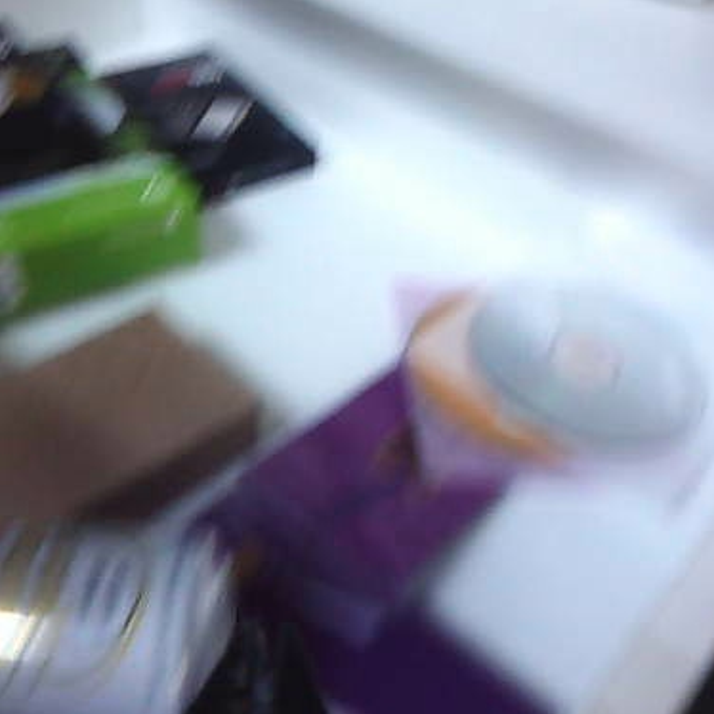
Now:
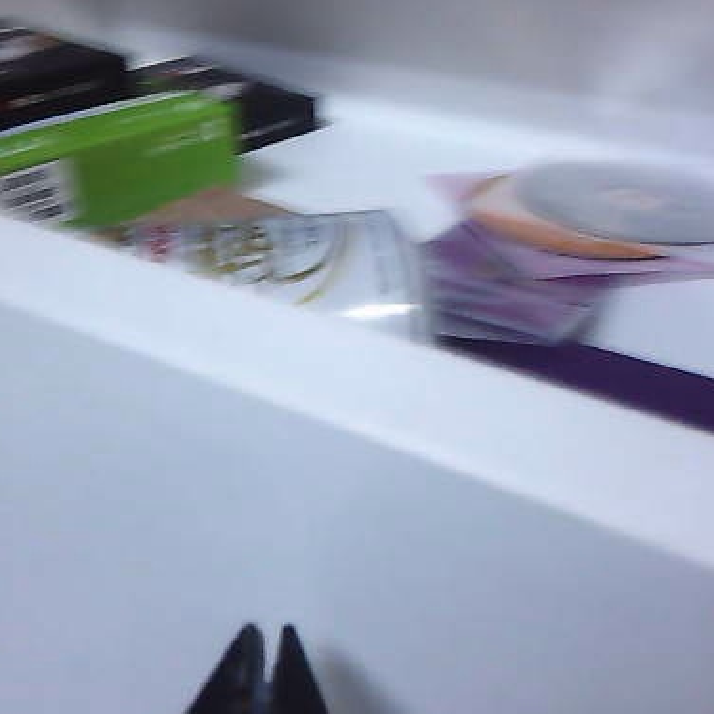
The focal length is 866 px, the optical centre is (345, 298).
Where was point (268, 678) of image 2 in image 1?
on the gripper
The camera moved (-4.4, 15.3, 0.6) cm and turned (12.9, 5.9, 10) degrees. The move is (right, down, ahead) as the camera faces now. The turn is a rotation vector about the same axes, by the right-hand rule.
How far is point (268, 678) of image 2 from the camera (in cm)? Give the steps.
Same point in image 1: it moves with the camera, so can't triangulate
Depth by eye ≈ 8.6 cm
